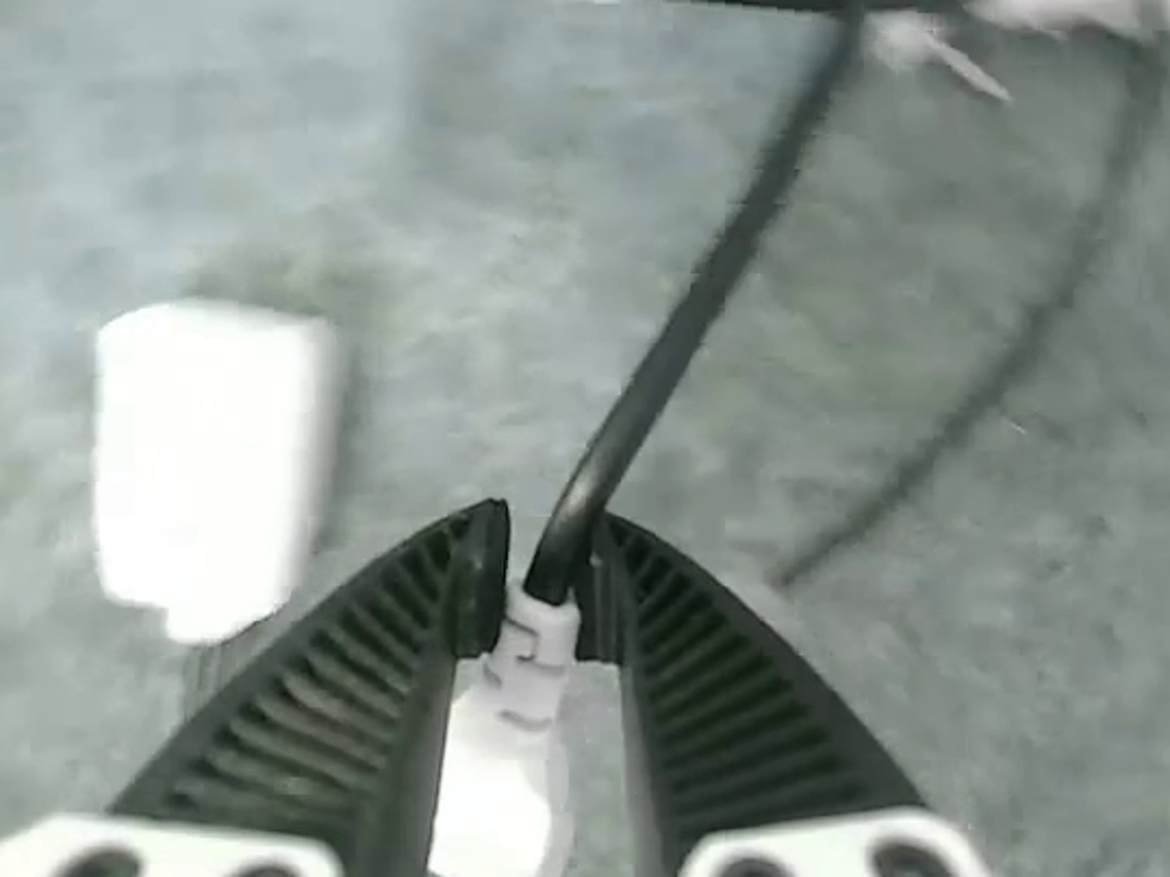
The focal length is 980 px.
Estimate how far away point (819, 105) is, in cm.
16.3
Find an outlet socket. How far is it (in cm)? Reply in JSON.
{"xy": [213, 463], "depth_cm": 15.3}
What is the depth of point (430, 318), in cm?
17.0
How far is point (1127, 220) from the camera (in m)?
0.17
